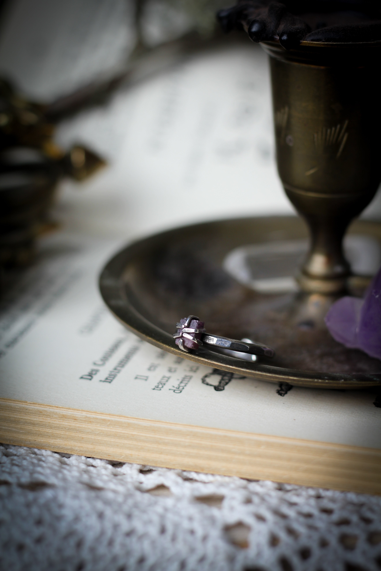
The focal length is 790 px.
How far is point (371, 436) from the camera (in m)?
0.172
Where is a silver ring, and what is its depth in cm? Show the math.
Position in the image: (200, 337)
Edges: (177, 331), (273, 355)
Span in pixels = sqrt((273 - 177)^2 + (355 - 331)^2) = 99 px
True span: about 2.3 cm
Depth = focal length * true span / span in pixels = 790 * 2.3 / 99 = 18.4 cm
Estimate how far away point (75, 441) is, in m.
0.182
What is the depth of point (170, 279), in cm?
24.1
